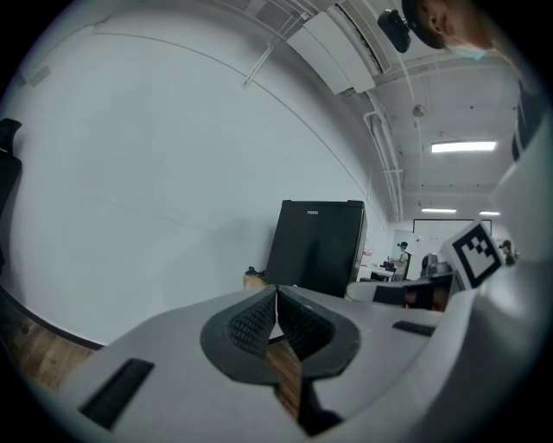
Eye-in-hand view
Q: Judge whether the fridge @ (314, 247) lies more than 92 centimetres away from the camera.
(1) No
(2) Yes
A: (1)
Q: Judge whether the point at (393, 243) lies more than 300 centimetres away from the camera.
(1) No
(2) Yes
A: (2)
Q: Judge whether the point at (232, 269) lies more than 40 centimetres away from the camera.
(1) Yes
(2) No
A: (1)
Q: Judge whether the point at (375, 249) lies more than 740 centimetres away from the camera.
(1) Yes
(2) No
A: (2)
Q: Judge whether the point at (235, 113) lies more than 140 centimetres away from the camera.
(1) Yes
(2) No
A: (2)
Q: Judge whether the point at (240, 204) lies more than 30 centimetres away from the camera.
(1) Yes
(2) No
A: (1)
